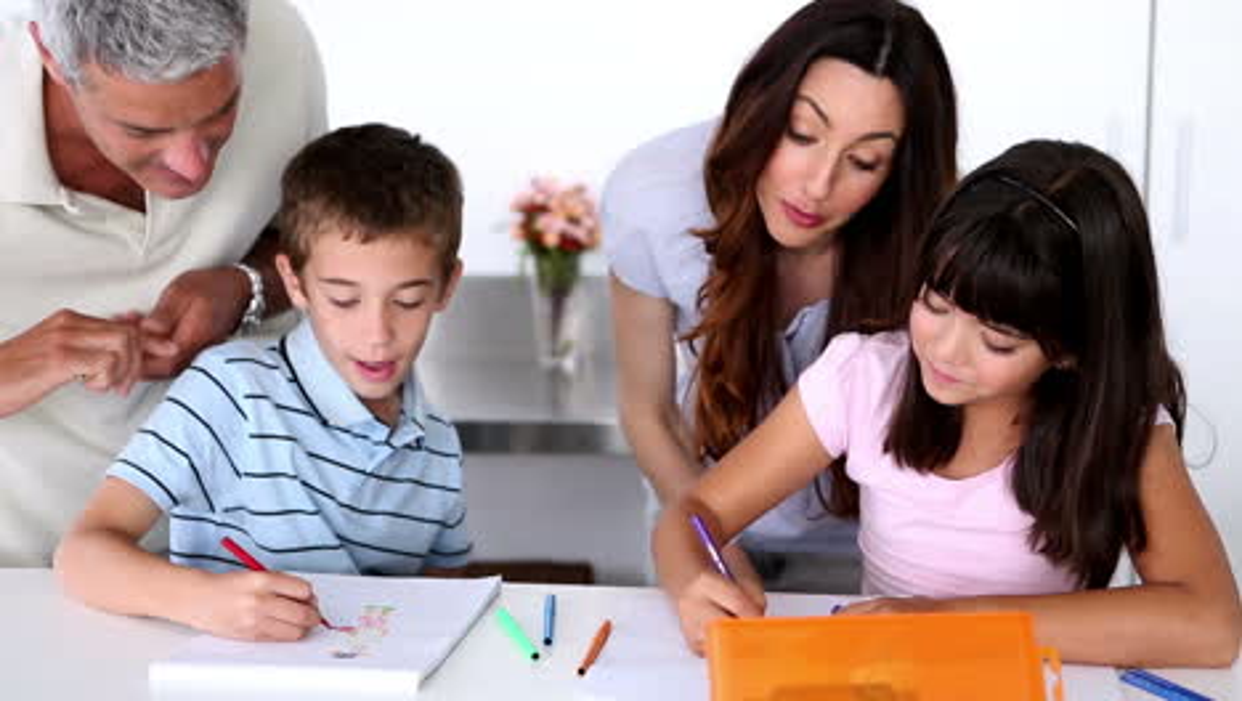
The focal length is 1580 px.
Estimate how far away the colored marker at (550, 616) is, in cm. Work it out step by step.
Opposite edges: (551, 593), (548, 647)
Actual span parallel to the image plane ≈ 4.5 cm
Span in the image = √((551 − 548)² + (647 − 593)²) = 54 px
Depth = focal length × actual span / span in the image = 1580 × 4.5 / 54 = 131.7 cm
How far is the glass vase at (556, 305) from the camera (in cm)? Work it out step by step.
Opposite edges: (554, 254), (554, 369)
Actual span parallel to the image plane ≈ 20.2 cm
Span in the image = 369 − 254 = 115 px
Depth = focal length × actual span / span in the image = 1580 × 20.2 / 115 = 277.5 cm
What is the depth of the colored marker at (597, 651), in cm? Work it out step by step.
Opposite edges: (610, 620), (580, 677)
Actual span parallel to the image plane ≈ 5.1 cm
Span in the image = √((610 − 580)² + (677 − 620)²) = 64 px
Depth = focal length × actual span / span in the image = 1580 × 5.1 / 64 = 125.9 cm
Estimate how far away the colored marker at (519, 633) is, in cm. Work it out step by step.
Opposite edges: (497, 608), (537, 660)
Actual span parallel to the image plane ≈ 5.4 cm
Span in the image = √((537 − 497)² + (660 − 608)²) = 66 px
Depth = focal length × actual span / span in the image = 1580 × 5.4 / 66 = 129.3 cm
